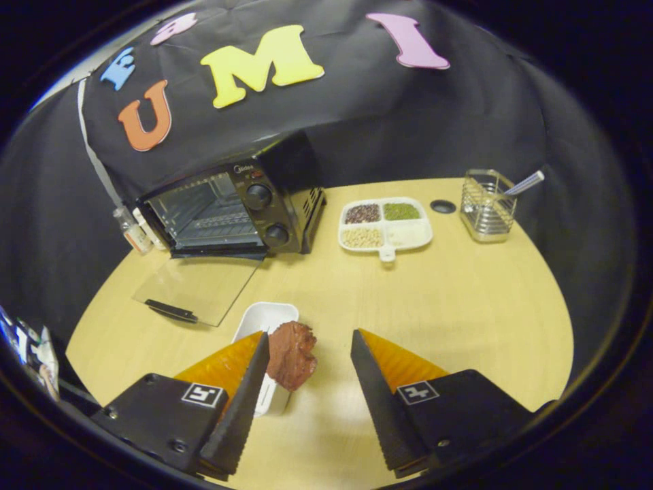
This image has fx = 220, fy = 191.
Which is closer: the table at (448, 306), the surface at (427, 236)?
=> the table at (448, 306)
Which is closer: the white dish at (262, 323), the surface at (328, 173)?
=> the white dish at (262, 323)
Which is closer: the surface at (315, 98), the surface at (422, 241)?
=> the surface at (422, 241)
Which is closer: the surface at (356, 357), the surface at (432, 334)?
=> the surface at (356, 357)
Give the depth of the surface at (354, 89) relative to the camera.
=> 43.0 cm
